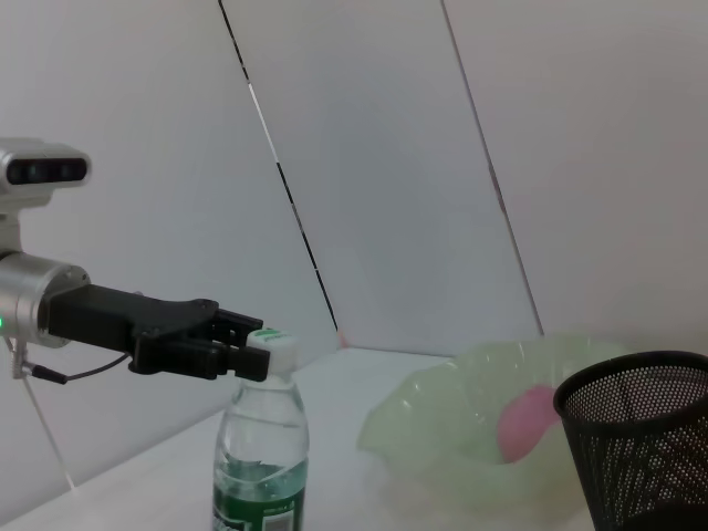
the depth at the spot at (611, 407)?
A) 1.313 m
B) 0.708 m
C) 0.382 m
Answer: C)
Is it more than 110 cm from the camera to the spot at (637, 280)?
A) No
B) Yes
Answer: A)
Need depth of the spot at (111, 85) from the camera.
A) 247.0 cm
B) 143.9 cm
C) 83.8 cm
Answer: C)
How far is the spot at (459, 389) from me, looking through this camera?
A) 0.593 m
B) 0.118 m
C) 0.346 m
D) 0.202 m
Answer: A)
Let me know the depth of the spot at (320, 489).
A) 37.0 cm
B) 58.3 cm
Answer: B)
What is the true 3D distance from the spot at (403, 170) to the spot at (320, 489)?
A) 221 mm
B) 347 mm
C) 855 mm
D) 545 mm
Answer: B)
